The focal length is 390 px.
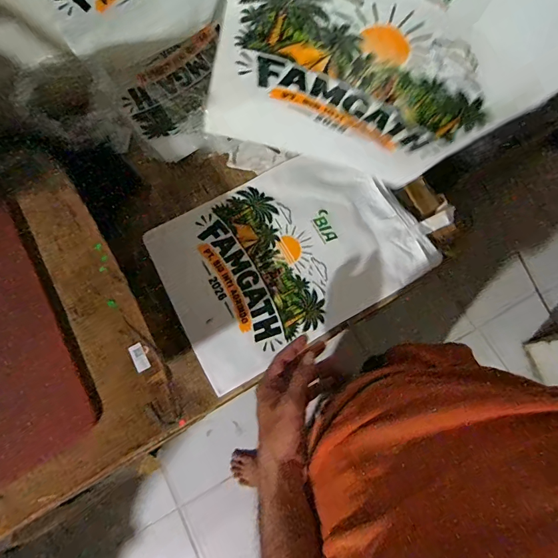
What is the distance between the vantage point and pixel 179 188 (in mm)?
700

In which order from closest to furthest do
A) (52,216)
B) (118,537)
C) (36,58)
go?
(52,216) < (36,58) < (118,537)

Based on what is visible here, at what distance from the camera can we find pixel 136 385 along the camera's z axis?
0.463 metres

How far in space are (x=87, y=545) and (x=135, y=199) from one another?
1.290 meters

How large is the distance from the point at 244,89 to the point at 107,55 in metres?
0.352

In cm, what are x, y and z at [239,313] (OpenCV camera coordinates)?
(-6.4, 5.5, 63.8)

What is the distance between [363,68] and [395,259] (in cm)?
33.7

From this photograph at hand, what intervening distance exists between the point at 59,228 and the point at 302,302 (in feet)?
1.210

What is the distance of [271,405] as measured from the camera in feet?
1.482

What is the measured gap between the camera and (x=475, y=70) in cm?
34.5

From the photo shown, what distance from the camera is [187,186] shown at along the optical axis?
0.702 meters

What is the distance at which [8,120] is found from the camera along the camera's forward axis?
1.994ft

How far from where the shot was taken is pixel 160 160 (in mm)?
699

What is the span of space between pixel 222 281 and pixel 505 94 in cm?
46.4

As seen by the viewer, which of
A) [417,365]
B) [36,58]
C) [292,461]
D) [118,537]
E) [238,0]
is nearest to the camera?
[238,0]

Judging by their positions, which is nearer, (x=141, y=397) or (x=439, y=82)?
(x=439, y=82)

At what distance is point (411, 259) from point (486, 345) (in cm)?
100.1

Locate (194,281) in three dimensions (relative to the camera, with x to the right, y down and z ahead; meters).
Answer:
(-0.141, 0.005, 0.653)

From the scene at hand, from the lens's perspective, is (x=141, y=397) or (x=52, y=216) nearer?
(x=141, y=397)

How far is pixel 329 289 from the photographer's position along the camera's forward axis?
0.647m

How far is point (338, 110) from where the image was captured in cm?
45.4

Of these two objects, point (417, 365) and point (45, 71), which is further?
point (45, 71)

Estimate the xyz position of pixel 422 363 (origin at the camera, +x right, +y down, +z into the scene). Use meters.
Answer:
(0.178, 0.105, 0.483)
